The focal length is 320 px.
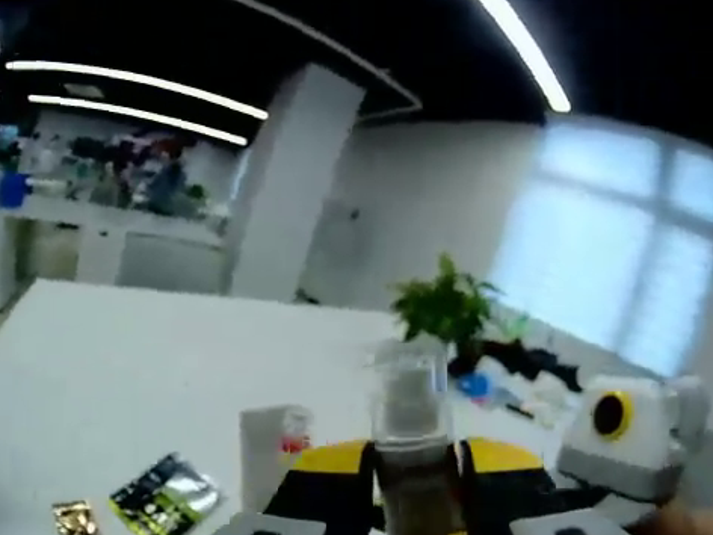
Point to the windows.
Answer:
(617,265)

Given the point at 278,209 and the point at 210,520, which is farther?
the point at 278,209

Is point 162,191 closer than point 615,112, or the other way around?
point 615,112

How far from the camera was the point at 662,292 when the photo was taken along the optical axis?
136.8 centimetres

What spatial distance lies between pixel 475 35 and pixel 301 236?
7.900ft

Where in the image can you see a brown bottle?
(414, 455)

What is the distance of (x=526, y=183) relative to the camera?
223.6cm

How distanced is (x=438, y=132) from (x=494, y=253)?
1.434 metres

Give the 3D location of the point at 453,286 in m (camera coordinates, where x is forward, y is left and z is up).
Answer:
(1.068, -0.334, -0.063)

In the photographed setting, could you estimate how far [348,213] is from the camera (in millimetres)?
3661

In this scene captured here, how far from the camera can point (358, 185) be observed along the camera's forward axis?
3637mm

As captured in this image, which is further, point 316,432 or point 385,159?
point 385,159

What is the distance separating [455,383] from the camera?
984mm

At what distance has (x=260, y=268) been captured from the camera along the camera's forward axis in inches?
115.19

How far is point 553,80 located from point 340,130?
1959 mm

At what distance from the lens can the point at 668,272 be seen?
1.348 m

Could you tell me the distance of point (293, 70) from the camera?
274.2cm

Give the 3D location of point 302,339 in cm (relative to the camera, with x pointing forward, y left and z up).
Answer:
(102.3, 17.9, -23.0)

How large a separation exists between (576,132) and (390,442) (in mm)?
2763
